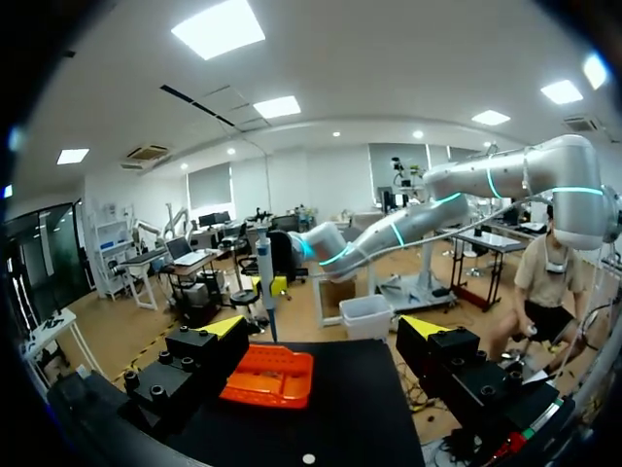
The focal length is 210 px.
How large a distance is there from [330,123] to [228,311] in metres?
3.324

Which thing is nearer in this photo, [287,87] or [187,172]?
[287,87]

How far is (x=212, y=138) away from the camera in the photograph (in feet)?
10.333

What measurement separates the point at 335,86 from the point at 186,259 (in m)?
2.661

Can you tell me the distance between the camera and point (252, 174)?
194.89 inches

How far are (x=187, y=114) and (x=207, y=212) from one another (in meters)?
3.728

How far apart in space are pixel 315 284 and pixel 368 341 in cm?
123.3

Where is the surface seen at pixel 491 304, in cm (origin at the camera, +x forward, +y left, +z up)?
(164.0, -189.5, -67.4)

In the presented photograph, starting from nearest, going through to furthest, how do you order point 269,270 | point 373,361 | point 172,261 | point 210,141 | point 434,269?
point 269,270 < point 373,361 < point 172,261 < point 434,269 < point 210,141

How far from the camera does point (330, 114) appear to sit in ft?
9.830

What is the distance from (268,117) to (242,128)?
724mm

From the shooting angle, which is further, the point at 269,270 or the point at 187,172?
the point at 187,172

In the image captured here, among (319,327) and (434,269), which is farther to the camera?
(434,269)

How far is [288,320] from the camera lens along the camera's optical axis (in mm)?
2048

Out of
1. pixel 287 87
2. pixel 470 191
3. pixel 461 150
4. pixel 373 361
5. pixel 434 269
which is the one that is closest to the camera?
pixel 470 191

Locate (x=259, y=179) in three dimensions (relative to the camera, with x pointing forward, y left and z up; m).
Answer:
(4.966, 1.562, 1.641)

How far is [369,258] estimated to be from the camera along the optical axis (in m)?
0.547

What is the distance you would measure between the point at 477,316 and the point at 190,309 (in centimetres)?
323.9

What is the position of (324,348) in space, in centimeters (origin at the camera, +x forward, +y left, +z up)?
(58.4, -1.0, -32.7)

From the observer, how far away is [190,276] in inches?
97.66

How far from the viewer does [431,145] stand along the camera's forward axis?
15.070 feet

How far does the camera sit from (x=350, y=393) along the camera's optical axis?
1.317 ft

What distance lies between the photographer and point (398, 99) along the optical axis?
7.631ft
